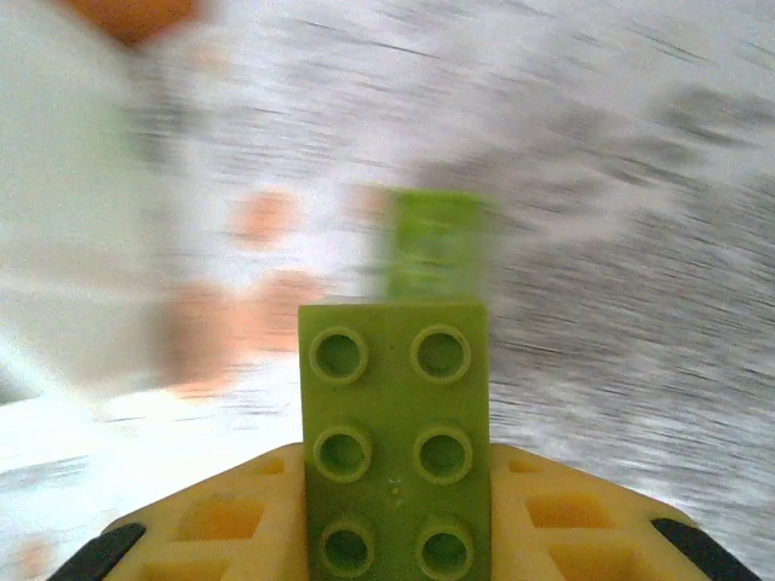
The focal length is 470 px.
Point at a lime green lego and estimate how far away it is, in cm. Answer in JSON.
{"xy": [396, 372], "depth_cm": 7.8}
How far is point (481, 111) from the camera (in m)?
0.161
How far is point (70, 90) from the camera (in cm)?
16.8
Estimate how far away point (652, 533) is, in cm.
5.9
